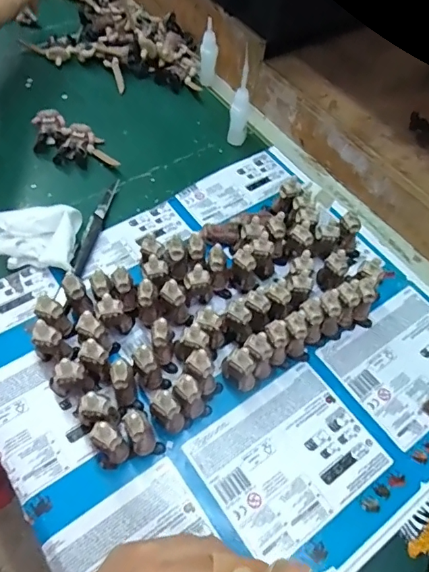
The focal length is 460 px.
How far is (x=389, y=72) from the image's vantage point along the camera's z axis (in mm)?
570

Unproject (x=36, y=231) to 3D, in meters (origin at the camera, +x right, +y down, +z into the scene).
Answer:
(-0.172, -0.053, 0.445)

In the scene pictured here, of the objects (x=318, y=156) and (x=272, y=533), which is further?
(x=318, y=156)

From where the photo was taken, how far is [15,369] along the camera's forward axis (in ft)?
1.288

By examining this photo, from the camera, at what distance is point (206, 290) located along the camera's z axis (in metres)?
0.427

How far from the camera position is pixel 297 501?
35.1 cm

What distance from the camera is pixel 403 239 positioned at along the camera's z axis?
0.501 metres

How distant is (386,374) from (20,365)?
0.323 metres

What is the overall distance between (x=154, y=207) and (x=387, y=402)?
305 mm

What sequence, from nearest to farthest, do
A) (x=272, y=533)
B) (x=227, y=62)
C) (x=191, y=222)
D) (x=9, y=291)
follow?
(x=272, y=533) → (x=9, y=291) → (x=191, y=222) → (x=227, y=62)

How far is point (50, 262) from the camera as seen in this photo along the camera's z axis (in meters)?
0.435

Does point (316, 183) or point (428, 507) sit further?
point (316, 183)

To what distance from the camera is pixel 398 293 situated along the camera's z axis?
464 mm

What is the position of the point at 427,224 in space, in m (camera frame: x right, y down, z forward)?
(0.217, -0.063, 0.467)

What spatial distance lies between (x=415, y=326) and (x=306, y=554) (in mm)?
230

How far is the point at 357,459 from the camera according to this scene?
0.370 metres

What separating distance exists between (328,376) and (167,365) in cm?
14.4

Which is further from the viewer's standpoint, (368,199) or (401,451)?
(368,199)

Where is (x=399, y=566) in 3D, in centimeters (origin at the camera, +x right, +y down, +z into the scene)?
(13.4, 20.3, 33.2)

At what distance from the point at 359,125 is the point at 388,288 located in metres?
0.189

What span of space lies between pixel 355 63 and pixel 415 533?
1.710ft

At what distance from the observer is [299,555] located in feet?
1.084

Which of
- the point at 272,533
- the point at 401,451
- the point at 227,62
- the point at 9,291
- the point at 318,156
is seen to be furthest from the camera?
the point at 227,62
